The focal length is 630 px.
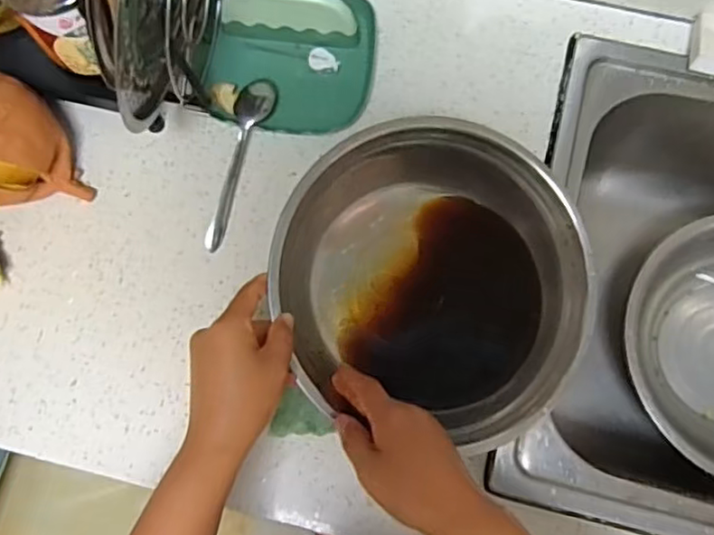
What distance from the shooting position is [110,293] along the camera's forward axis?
22.02 inches

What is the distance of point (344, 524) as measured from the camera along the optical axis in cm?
51.8

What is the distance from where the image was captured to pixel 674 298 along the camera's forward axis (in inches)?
27.75

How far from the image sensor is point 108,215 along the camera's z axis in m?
0.574

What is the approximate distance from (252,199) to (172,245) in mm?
84

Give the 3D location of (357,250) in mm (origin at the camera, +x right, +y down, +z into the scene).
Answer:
(0, -14, 535)

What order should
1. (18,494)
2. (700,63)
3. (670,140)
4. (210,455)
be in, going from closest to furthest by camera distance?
(210,455), (700,63), (670,140), (18,494)

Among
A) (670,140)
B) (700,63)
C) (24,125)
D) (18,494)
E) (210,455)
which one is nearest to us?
(210,455)

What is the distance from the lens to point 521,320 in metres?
0.525

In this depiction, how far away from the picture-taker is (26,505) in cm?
116.4

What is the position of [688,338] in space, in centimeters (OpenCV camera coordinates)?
(36.9, 7.9, 70.1)

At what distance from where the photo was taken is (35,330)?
1.812 feet

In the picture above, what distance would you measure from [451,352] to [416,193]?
14.1 centimetres

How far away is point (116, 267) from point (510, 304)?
34.8 centimetres

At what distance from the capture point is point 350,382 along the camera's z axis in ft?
1.482

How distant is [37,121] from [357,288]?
30.0 cm

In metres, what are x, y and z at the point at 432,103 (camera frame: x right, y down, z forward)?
(0.071, -0.155, 0.595)

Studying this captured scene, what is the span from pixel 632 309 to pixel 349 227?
0.324 m

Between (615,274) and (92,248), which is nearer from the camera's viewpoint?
(92,248)

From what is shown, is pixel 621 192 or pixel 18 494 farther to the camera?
pixel 18 494

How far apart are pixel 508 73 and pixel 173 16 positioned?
0.307 metres

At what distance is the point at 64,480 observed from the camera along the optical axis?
3.970 ft

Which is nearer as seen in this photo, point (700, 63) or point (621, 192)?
point (700, 63)
